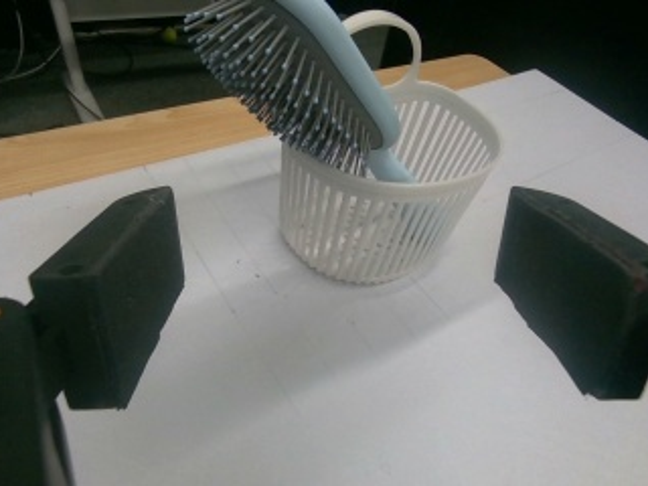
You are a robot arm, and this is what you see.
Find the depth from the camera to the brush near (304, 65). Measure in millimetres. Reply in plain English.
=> The estimated depth of the brush near (304, 65) from the camera is 179 millimetres.
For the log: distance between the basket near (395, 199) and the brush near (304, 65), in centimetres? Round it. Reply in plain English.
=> The segment joining the basket near (395, 199) and the brush near (304, 65) has a length of 9 centimetres.
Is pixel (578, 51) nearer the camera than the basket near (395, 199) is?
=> no
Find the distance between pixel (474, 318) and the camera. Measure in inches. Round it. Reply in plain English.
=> Pixel (474, 318) is at a depth of 12 inches.
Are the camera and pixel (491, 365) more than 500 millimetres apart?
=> no
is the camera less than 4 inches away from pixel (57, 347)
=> yes
